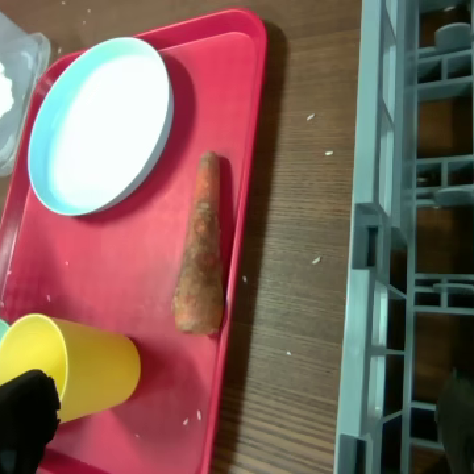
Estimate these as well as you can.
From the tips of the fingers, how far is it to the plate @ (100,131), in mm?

394 millimeters

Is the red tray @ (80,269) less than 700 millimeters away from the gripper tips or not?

yes

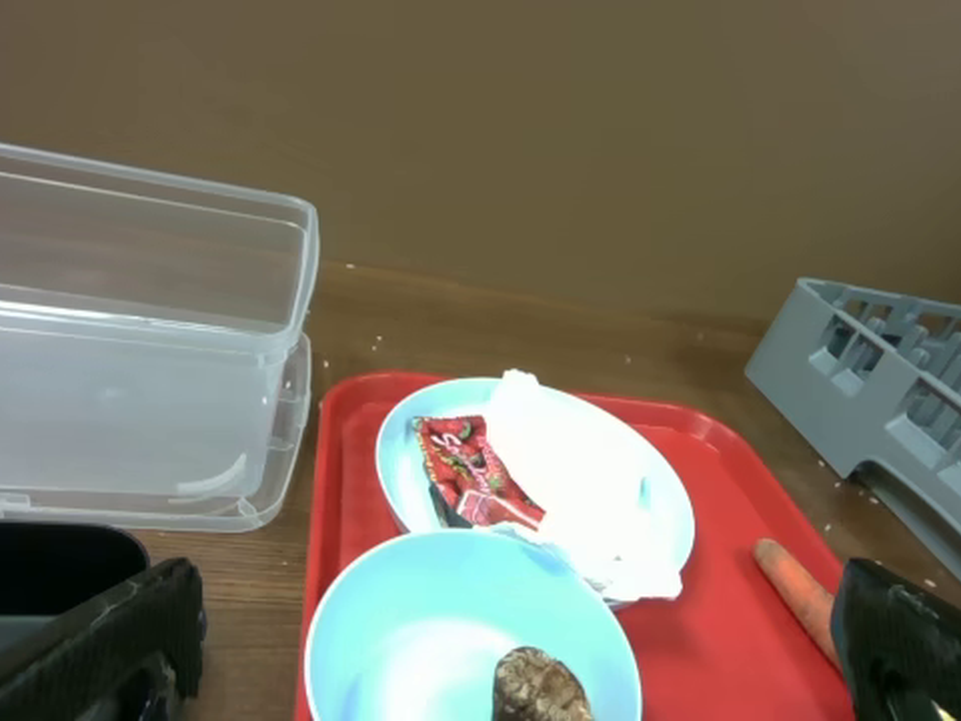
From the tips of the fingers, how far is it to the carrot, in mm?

306 millimeters

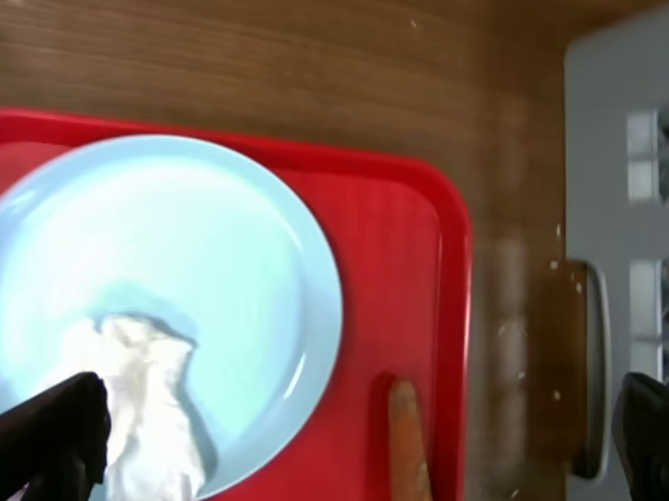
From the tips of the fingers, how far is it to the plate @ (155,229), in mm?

215 millimeters

